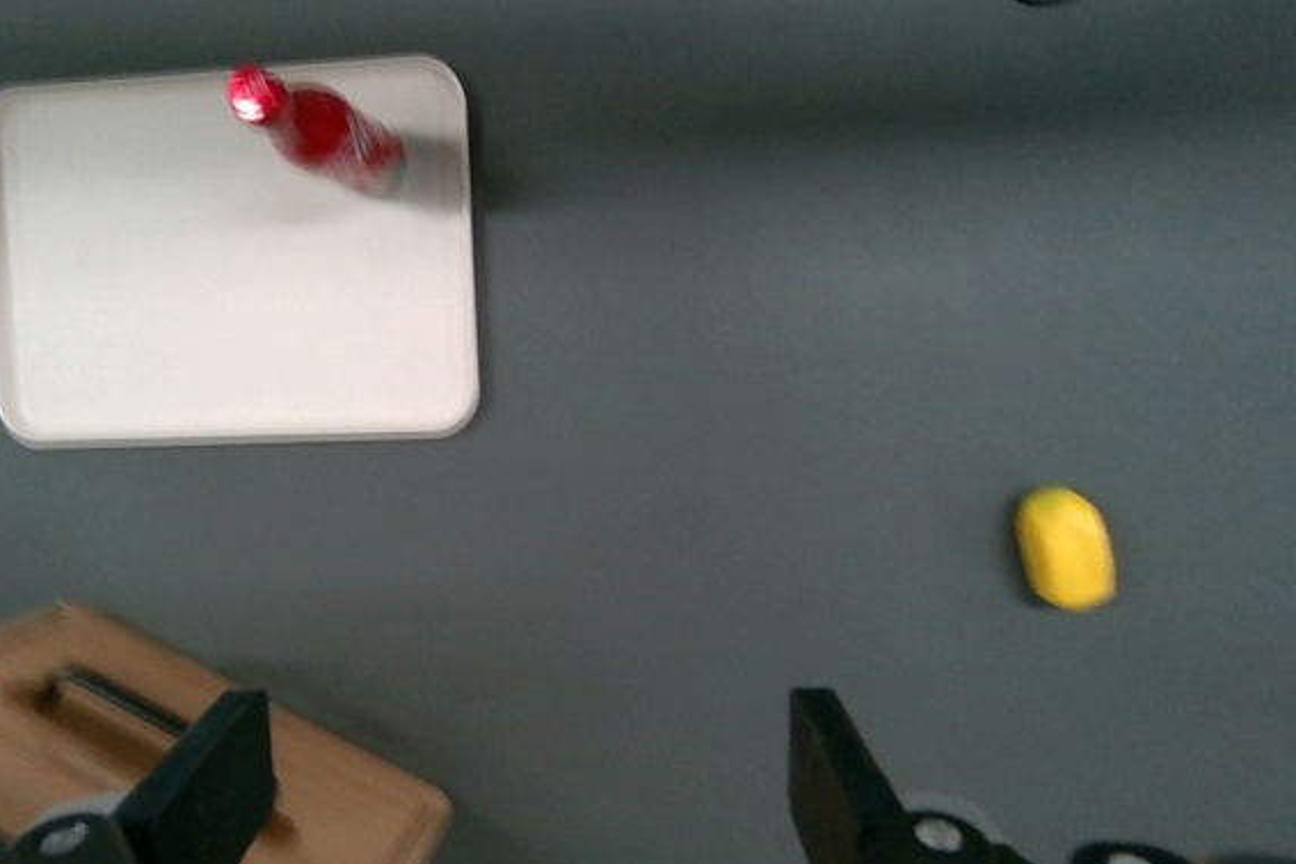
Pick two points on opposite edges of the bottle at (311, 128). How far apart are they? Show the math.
True span ≈ 4.7 cm
Endpoints: (295, 162), (330, 91)
Apparent span = sqrt((330 - 295)^2 + (162 - 91)^2) = 79 px
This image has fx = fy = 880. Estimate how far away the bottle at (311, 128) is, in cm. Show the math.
Distance = focal length * true span / apparent span = 880 * 4.7 / 79 = 52.4 cm
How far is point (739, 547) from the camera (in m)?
0.625
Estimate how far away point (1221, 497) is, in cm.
59.2
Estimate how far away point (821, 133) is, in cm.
60.1
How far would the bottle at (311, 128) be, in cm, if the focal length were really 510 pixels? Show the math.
Distance = focal length * true span / apparent span = 510 * 4.7 / 79 = 30.3 cm
